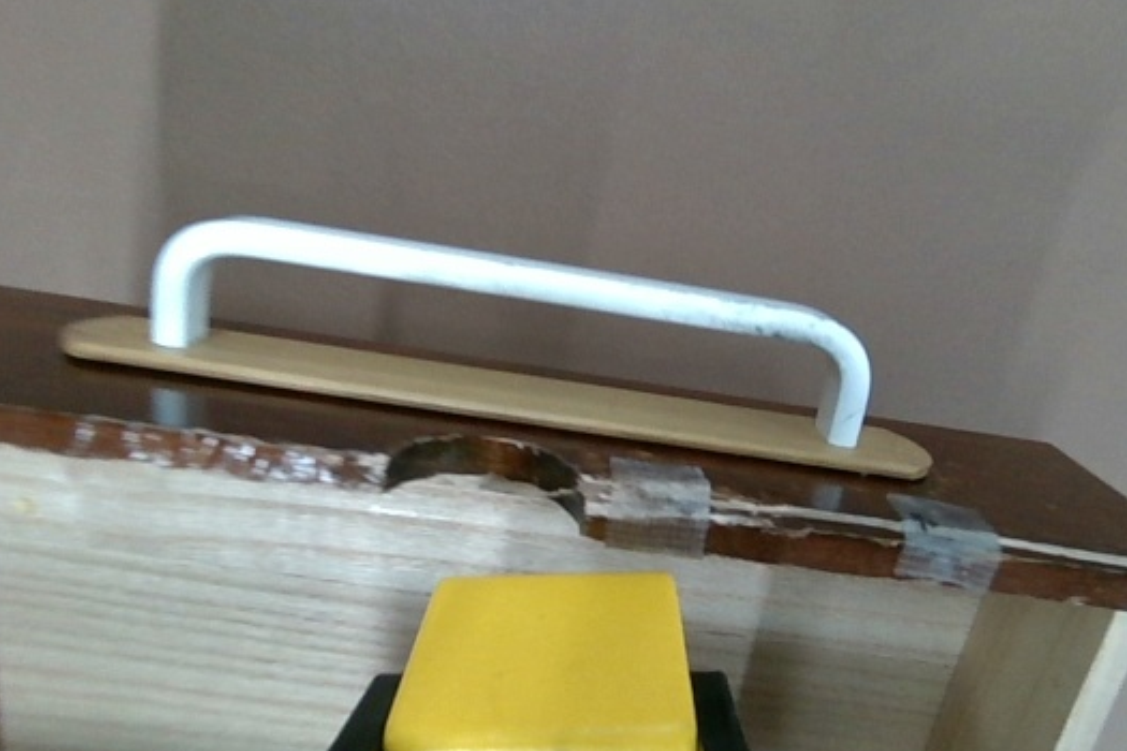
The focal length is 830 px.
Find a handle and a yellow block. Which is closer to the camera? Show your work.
Handle: pixel (181, 286), depth ≈ 18.1 cm
Yellow block: pixel (539, 739), depth ≈ 12.1 cm
Depths: 12.1 < 18.1
Closer to the camera: yellow block
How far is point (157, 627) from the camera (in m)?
0.245
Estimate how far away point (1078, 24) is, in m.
0.302
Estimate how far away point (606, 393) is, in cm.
20.3
